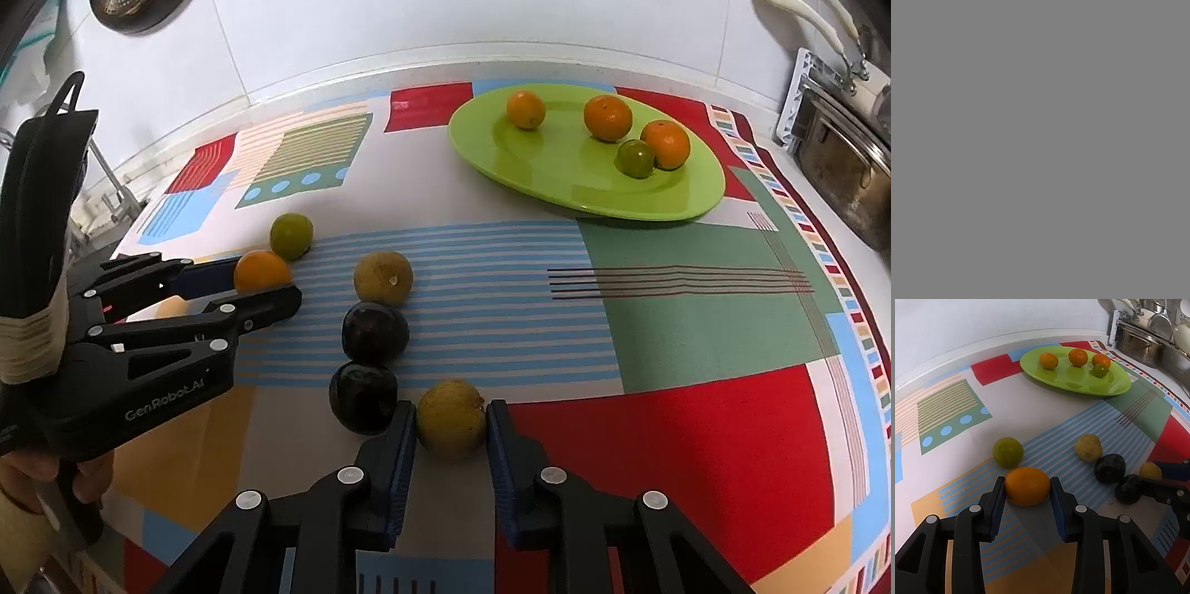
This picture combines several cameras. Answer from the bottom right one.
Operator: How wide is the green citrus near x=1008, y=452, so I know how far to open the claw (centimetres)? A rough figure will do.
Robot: 3
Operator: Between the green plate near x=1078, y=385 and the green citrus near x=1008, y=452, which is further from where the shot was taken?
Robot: green plate
